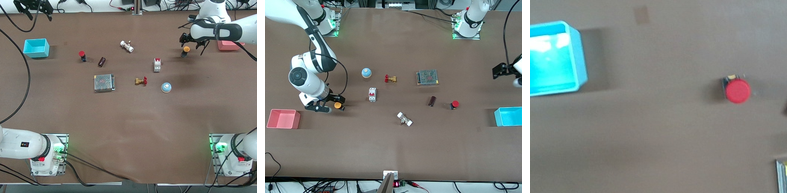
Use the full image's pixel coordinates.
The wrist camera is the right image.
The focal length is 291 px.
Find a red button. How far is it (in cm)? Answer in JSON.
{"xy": [737, 90], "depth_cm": 44.9}
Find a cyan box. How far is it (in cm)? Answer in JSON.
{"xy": [581, 65], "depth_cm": 49.5}
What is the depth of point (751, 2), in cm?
49.9
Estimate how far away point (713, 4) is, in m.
0.50
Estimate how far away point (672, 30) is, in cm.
51.0
